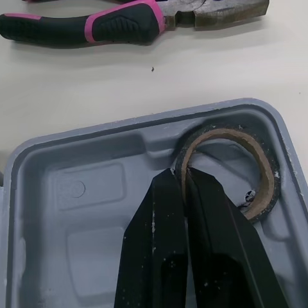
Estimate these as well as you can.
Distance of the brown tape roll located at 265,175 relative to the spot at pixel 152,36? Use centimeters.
9.2 cm

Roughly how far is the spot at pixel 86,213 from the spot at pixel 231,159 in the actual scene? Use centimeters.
Close to 6.6 cm.

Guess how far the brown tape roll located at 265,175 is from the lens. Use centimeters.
Depth: 9.5 cm.

